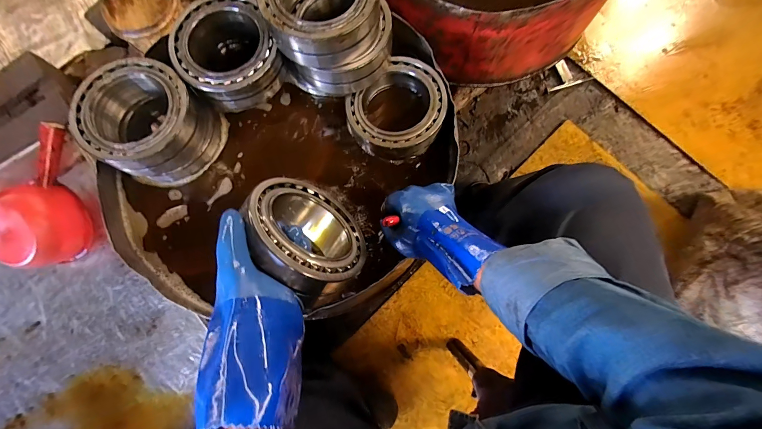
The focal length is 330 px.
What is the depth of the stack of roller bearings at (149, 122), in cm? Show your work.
Edge pixels: (89, 75), (201, 175)
Real size ≈ 23.0 cm
Apparent size = √((201 − 89)² + (175 − 75)²) = 150 px
Distance from the camera = focal length × real size / apparent size = 330 × 23.0 / 150 = 50.6 cm
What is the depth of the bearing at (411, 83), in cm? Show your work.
Edge pixels: (396, 56), (396, 161)
Real size ≈ 16.8 cm
Apparent size = 161 − 56 = 105 px
Distance from the camera = focal length × real size / apparent size = 330 × 16.8 / 105 = 52.8 cm
